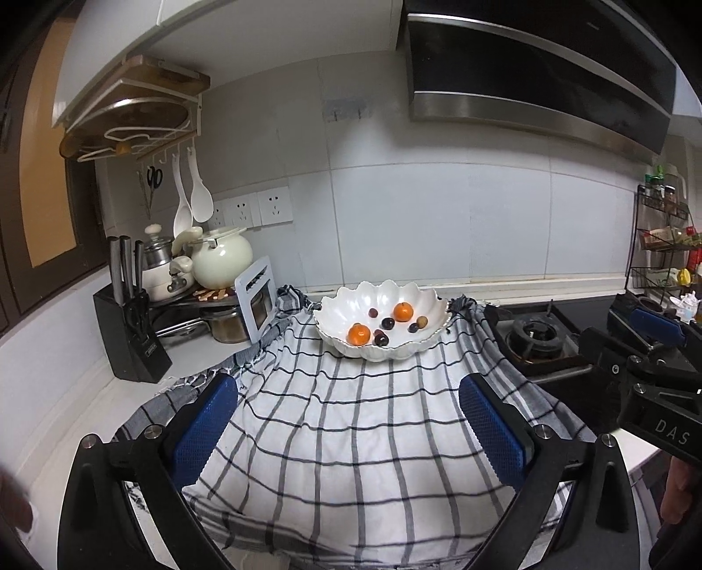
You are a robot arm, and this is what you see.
Input: Next: depth of the spot at [377, 110] minus depth of the spot at [400, 434]. In centimeters, please. Answer in JSON.
Output: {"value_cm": 17.0}
Input: how far is the spot at [394, 188] from the spot at [214, 218] in real life
In centimeters, please. Answer in JSON.
Output: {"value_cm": 48.3}
Input: Distance between the spot at [286, 301] and the spot at [377, 110] please
In centimeters, please. Answer in JSON.
Output: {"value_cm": 52.7}
